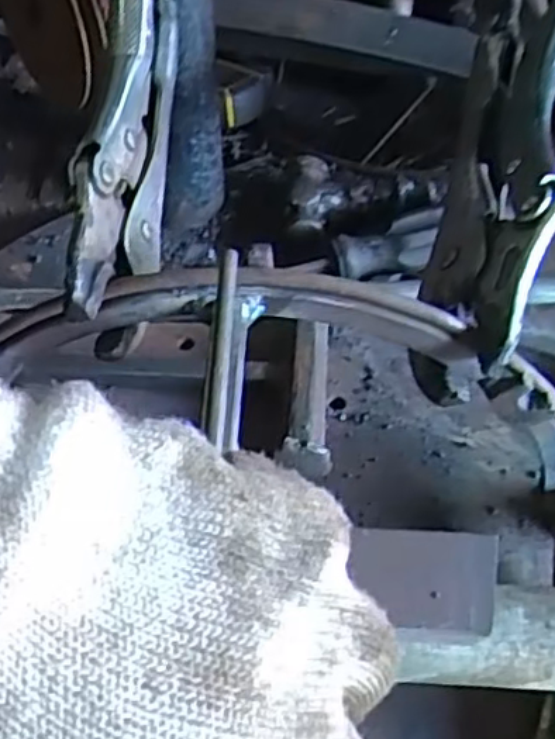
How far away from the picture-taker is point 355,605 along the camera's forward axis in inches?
6.96

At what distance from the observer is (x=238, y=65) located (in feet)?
1.938

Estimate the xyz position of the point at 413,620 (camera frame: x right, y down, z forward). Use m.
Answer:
(0.036, 0.066, 0.226)

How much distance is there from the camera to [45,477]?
0.147 meters

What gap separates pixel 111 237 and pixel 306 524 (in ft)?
0.459

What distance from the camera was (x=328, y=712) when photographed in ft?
0.520

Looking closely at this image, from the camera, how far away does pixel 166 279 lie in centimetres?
26.6

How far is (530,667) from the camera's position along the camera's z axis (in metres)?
0.271

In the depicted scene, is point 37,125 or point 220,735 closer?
point 220,735

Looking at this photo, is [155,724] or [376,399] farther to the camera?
[376,399]

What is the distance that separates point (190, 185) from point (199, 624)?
1.205ft

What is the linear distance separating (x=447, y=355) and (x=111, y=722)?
0.175m

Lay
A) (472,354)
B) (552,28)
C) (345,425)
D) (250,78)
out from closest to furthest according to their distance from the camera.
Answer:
(472,354) < (552,28) < (345,425) < (250,78)

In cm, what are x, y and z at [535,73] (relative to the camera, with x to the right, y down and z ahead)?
(10.1, -11.6, 33.8)

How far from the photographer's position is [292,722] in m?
0.150

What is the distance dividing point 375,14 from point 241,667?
46.9 cm

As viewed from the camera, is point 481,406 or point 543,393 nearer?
point 543,393

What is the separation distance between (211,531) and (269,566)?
0.043ft

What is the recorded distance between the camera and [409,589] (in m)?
0.228

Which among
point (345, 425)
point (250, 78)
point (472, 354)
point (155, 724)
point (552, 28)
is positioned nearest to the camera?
point (155, 724)

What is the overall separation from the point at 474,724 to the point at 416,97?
36.4 cm

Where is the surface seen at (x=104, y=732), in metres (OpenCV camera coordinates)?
(-0.027, 0.057, 0.135)

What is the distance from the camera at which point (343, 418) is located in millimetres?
387
